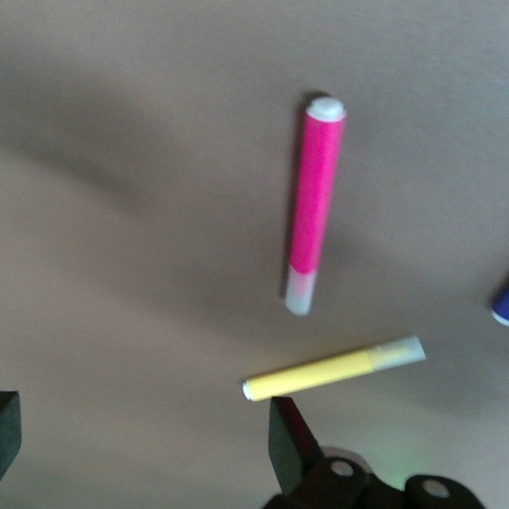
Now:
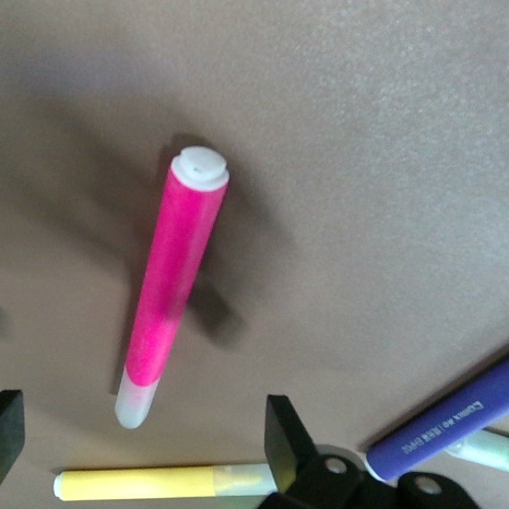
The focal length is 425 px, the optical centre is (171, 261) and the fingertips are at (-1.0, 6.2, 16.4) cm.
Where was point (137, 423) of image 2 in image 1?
[303, 311]
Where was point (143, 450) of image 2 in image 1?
[307, 345]
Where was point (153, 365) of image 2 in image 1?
[313, 255]
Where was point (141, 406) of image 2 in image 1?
[307, 292]
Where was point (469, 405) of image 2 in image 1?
out of view
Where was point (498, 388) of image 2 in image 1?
out of view
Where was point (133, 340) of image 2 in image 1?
[295, 238]
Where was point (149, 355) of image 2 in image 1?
[308, 247]
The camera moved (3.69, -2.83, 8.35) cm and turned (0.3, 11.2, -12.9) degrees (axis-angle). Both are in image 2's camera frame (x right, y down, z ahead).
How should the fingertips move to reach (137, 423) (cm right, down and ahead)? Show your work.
Match in image 1: (303, 311)
Lens distortion: small
Without the rotation = (303, 311) rotated by (-0.3, -11.2, 12.9) degrees = (203, 329)
Disparity in y = 329 − 423 = -94 px
Pixels from centre = 329 − 261 = 68 px
Depth = (focal length × move down − pixels from centre × move ahead) ÷ disparity = (425 × (-2.83) − 68 × 8.35) ÷ (-94) = (-1202.75 − 567.8) ÷ (-94) = -1770.55 ÷ (-94) = 18.8 cm
Right of the camera = (x − centre x) × depth ÷ focal length = (137 − 171) × 18.8 ÷ 425 = -1.5 cm
Down from the camera = (y − centre y) × depth ÷ focal length = (423 − 261) × 18.8 ÷ 425 = 7.2 cm
Offset = (right, down, depth) − fingertips = (-1.5, 7.2, 18.8) − (-1.0, 6.2, 16.4) = (-0.5, 1.0, 2.4) cm
Between the fingers? no
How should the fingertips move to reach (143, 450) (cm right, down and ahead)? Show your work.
Match in image 1: (307, 345)
Lens distortion: small
Without the rotation = (307, 345) rotated by (-0.3, -11.2, 12.9) degrees = (199, 362)
Disparity in y = 362 − 450 = -88 px
Pixels from centre = 362 − 261 = 101 px
Depth = (focal length × move down − pixels from centre × move ahead) ÷ disparity = (425 × (-2.83) − 101 × 8.35) ÷ (-88) = (-1202.75 − 843.35) ÷ (-88) = -2046.1 ÷ (-88) = 23.3 cm
Right of the camera = (x − centre x) × depth ÷ focal length = (143 − 171) × 23.3 ÷ 425 = -1.5 cm
Down from the camera = (y − centre y) × depth ÷ focal length = (450 − 261) × 23.3 ÷ 425 = 10.4 cm
Offset = (right, down, depth) − fingertips = (-1.5, 10.4, 23.3) − (-1.0, 6.2, 16.4) = (-0.5, 4.2, 6.9) cm
Between the fingers? no
